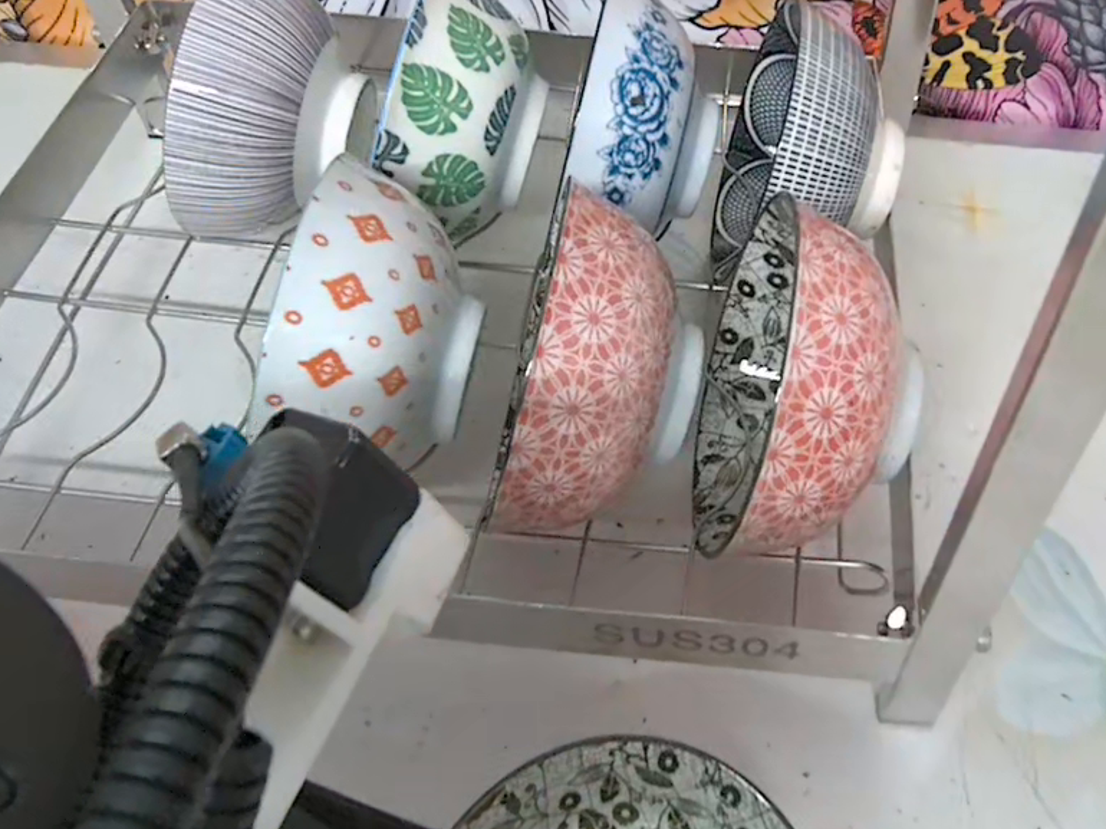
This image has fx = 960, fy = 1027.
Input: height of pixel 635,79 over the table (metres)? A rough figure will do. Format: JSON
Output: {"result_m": 0.12}
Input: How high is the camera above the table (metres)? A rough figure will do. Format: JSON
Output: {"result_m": 0.34}
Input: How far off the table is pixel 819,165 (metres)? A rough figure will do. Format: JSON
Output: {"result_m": 0.11}
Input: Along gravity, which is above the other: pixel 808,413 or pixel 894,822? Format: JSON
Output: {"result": "pixel 808,413"}
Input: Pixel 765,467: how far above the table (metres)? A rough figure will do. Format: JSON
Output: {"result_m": 0.11}
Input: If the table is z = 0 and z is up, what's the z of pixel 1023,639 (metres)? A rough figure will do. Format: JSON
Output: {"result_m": 0.00}
